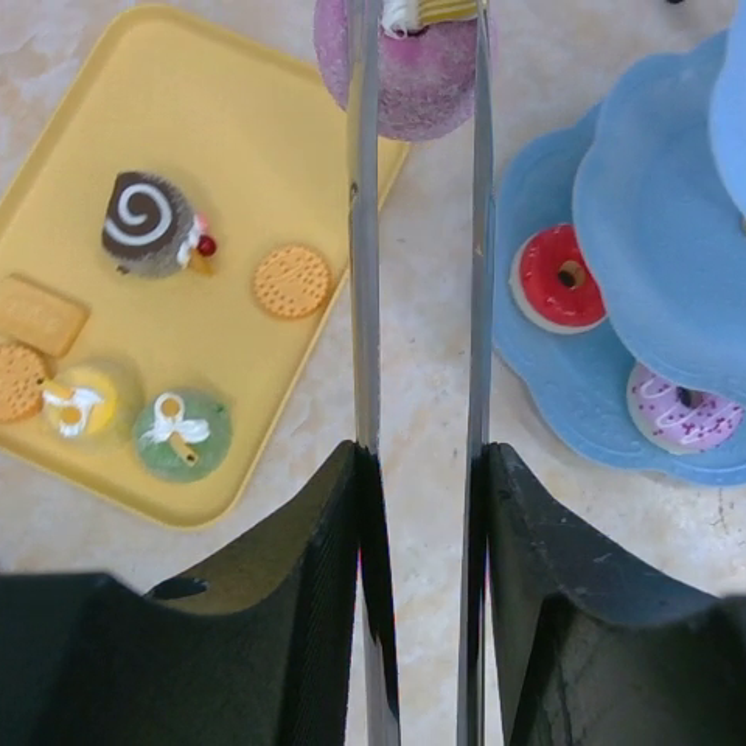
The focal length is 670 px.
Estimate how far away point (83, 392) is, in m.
0.38
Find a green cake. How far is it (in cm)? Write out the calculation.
Pixel: (184, 423)
Edge pixels: (132, 435), (230, 435)
Size in the image = 230 − 132 = 98 px
True size ≈ 5.4 cm
Depth = focal length × true size ÷ size in the image = 670 × 5.4 ÷ 98 = 36.9 cm
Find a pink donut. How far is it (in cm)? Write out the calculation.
Pixel: (687, 420)
Edge pixels: (628, 397), (727, 438)
Size in the image = √((727 − 628)² + (438 − 397)²) = 107 px
True size ≈ 6.1 cm
Depth = focal length × true size ÷ size in the image = 670 × 6.1 ÷ 107 = 38.2 cm
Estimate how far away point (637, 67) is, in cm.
33.2
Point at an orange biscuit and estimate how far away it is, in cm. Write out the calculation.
Pixel: (28, 314)
Edge pixels: (22, 343), (46, 291)
Size in the image = √((46 − 22)² + (343 − 291)²) = 57 px
True size ≈ 3.5 cm
Depth = focal length × true size ÷ size in the image = 670 × 3.5 ÷ 57 = 41.1 cm
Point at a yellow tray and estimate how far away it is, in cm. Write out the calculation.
Pixel: (193, 108)
Edge pixels: (52, 471), (259, 45)
Size in the image = √((259 − 52)² + (471 − 45)²) = 474 px
True size ≈ 30.9 cm
Depth = focal length × true size ÷ size in the image = 670 × 30.9 ÷ 474 = 43.7 cm
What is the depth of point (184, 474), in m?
0.40
